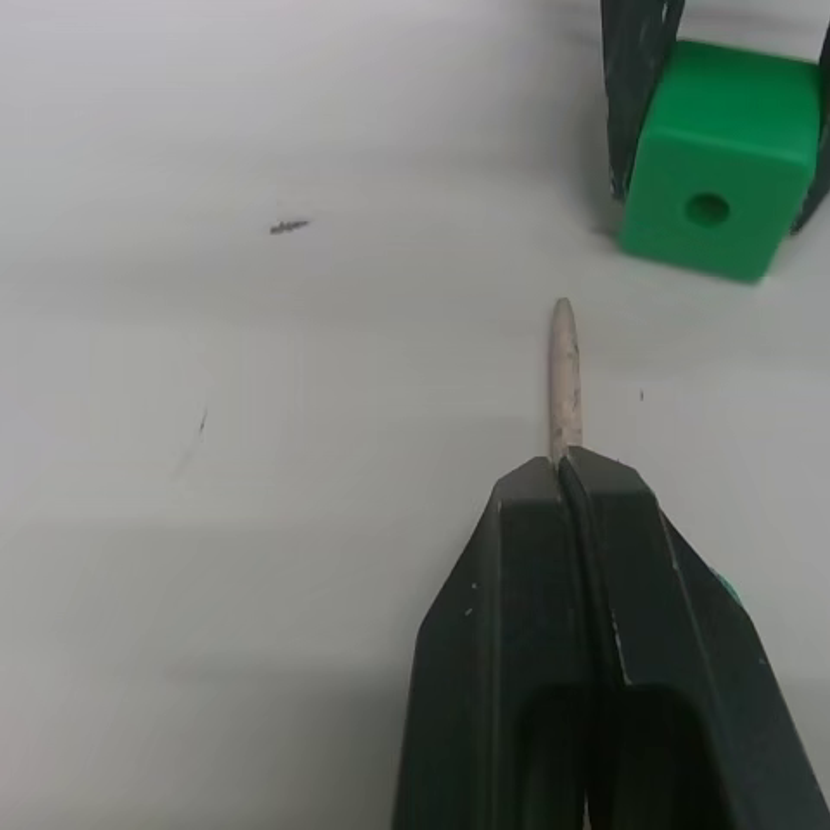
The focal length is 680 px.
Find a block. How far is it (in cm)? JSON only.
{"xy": [727, 154], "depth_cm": 10.8}
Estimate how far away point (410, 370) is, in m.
0.113
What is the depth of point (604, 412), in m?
0.110
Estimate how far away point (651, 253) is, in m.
0.129
